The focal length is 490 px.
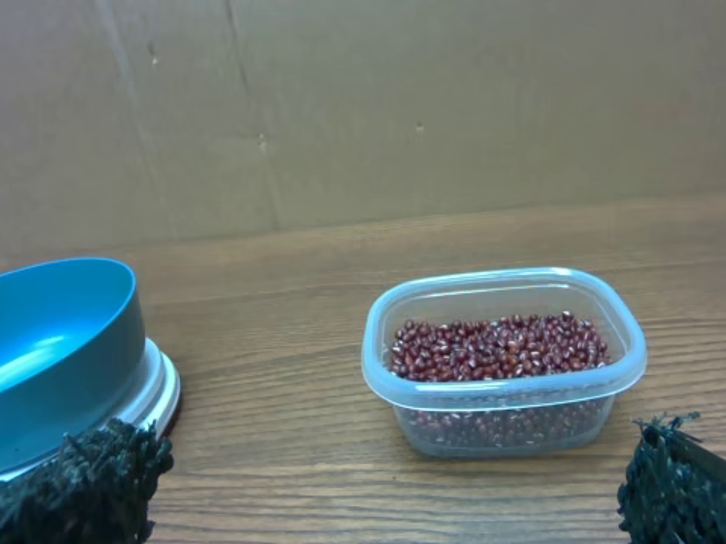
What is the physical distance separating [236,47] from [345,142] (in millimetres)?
156

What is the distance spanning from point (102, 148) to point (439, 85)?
41.6 cm

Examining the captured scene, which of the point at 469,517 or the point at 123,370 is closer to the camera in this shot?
the point at 469,517

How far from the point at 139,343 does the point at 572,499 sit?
286mm

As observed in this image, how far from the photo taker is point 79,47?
56.8cm

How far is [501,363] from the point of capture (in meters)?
0.297

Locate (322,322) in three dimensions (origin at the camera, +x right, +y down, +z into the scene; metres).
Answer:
(-0.035, 0.046, 0.447)

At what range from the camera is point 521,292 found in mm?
335

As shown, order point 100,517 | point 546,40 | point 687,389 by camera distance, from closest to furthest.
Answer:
point 100,517 < point 687,389 < point 546,40

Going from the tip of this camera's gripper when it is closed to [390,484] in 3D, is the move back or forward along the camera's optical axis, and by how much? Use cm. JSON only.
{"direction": "forward", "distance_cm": 19.5}

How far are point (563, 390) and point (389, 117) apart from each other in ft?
1.356

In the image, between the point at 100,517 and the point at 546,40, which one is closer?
the point at 100,517

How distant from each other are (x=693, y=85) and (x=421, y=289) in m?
0.435

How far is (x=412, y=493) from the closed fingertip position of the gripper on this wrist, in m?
0.210

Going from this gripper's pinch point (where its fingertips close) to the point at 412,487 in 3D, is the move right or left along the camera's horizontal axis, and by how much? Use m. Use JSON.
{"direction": "right", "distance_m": 0.022}

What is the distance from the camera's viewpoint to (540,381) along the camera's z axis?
24.4cm

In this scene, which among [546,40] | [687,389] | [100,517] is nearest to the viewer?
[100,517]

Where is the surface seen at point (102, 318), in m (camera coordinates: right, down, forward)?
(-0.200, 0.036, 0.391)

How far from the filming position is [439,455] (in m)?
0.294

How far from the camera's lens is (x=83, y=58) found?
1.878ft

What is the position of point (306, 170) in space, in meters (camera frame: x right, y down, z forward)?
(-0.068, -0.126, 0.611)

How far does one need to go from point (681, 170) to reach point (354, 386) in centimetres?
48.5

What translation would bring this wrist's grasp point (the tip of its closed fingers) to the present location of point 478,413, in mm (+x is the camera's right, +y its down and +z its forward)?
(55, 41, 164)

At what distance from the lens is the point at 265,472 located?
0.313 meters

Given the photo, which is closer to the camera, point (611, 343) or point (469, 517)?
point (469, 517)

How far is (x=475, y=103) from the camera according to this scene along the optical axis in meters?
0.553

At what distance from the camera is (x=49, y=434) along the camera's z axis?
28.6 cm
